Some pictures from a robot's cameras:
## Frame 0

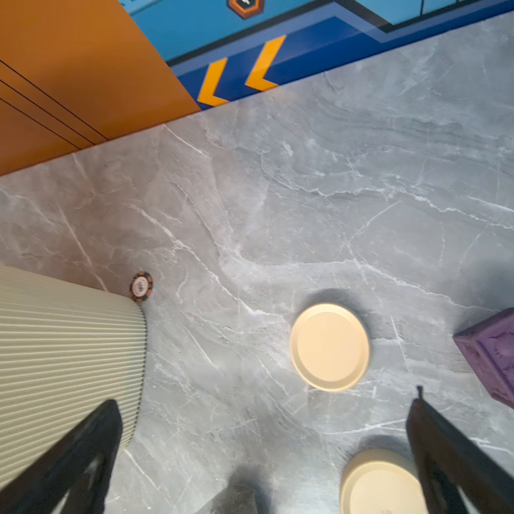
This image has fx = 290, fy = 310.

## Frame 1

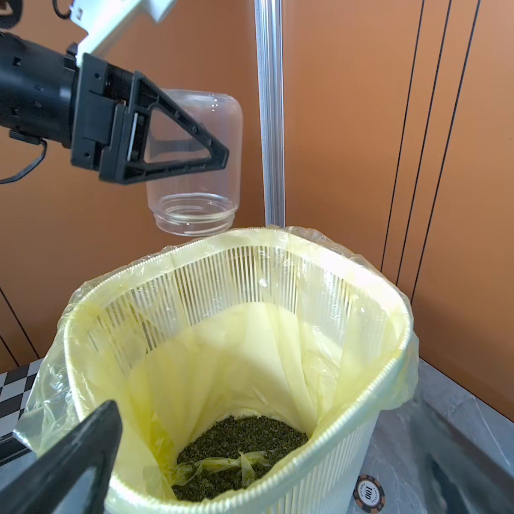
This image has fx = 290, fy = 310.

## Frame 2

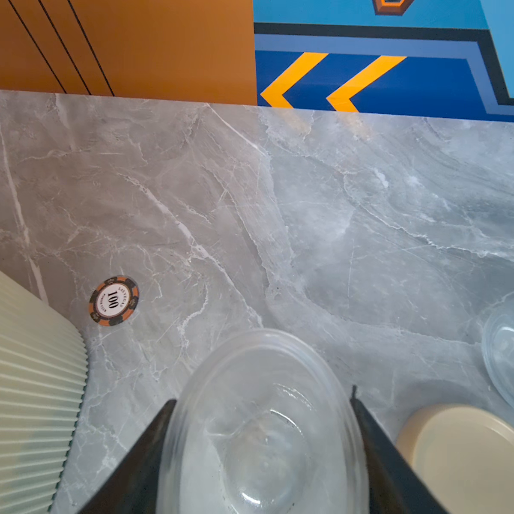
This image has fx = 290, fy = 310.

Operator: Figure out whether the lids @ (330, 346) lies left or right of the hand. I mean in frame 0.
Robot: right
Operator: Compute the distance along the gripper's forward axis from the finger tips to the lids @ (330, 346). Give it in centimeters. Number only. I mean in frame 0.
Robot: 15.8
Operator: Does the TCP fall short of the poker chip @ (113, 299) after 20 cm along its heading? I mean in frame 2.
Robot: No
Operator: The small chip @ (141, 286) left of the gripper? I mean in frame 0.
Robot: Yes
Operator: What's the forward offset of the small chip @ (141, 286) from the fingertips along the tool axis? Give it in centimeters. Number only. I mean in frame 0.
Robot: 28.6
